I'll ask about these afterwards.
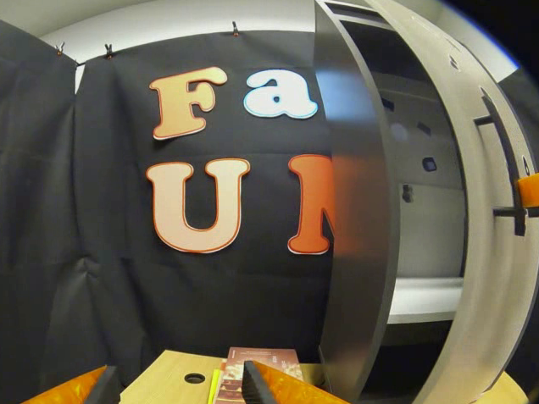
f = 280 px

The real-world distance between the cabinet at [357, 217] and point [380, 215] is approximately 0.116 meters.
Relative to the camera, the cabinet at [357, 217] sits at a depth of 0.473 meters.
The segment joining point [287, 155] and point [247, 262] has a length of 0.360 meters.
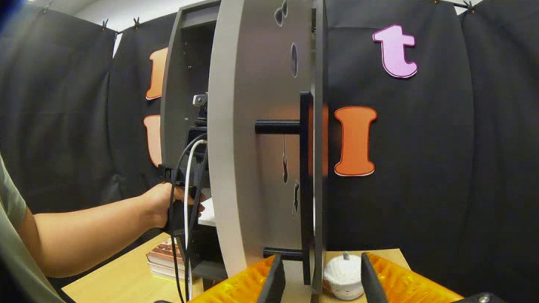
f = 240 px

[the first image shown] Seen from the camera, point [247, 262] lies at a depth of 0.734 meters.
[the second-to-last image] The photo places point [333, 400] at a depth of 0.089 meters.
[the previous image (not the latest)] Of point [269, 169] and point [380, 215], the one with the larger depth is point [269, 169].
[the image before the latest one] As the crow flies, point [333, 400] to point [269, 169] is 0.709 meters.
